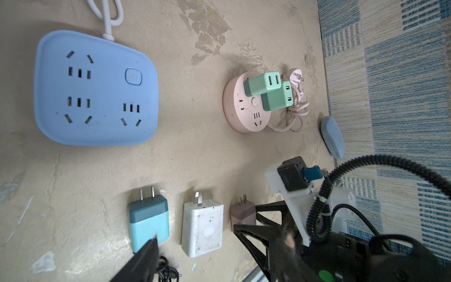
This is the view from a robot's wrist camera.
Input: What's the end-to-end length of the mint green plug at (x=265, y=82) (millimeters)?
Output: 61 millimetres
